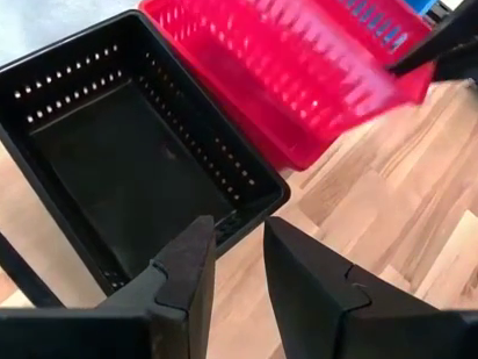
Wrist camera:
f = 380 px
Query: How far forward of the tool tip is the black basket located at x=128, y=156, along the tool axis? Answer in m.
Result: Looks like 0.151 m.
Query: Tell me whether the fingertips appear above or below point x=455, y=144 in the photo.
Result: In the photo, the fingertips are below point x=455, y=144.
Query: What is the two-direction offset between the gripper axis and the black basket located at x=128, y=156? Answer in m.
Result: Move the gripper 0.068 m to the left and 0.025 m down.
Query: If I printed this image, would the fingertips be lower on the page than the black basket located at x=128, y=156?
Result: Yes.
